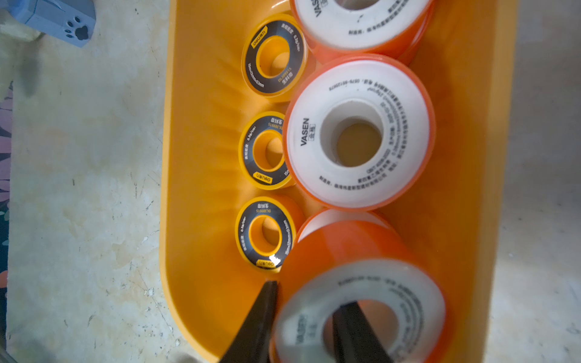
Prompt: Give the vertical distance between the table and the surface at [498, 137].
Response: 61mm

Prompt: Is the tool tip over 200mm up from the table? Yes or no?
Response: no

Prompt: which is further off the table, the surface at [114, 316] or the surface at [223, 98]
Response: the surface at [223, 98]

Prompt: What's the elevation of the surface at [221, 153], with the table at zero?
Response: 32mm

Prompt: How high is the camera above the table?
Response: 154mm

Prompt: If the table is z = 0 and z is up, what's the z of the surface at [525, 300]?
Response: 0mm

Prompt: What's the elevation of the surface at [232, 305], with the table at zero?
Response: 42mm

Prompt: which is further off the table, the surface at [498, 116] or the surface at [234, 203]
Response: the surface at [498, 116]

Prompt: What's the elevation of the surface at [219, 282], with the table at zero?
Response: 42mm

